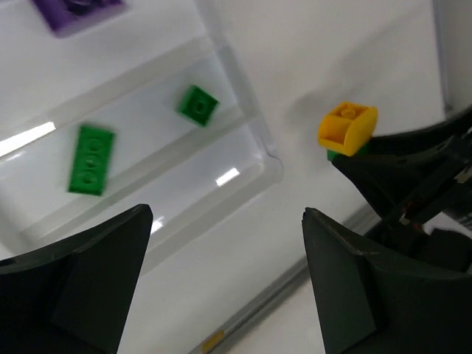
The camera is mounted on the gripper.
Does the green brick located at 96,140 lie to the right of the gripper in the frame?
no
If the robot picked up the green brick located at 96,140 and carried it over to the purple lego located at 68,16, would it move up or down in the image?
up
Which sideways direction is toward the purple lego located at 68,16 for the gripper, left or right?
left
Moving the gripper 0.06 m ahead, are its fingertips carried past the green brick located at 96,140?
no
